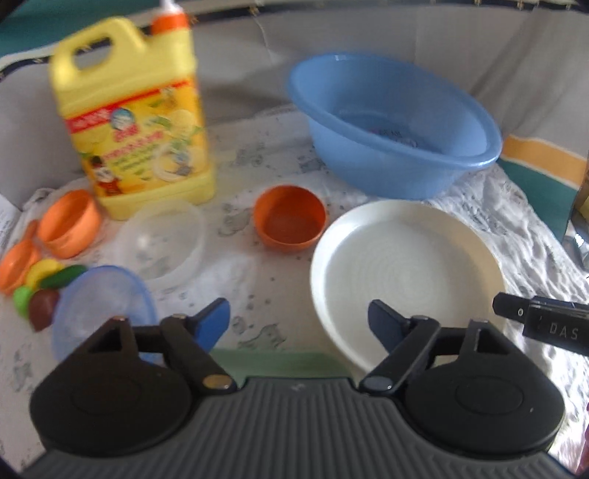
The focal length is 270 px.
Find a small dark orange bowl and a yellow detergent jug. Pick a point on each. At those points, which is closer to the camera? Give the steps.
Small dark orange bowl: at (289, 215), depth: about 26.7 cm
Yellow detergent jug: at (131, 112), depth: about 19.7 cm
Depths: 19.7 < 26.7
Closer to the camera: yellow detergent jug
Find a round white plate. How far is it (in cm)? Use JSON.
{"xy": [408, 255], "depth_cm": 25.2}
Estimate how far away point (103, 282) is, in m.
0.19
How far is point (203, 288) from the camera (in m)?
0.23
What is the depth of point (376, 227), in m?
0.27
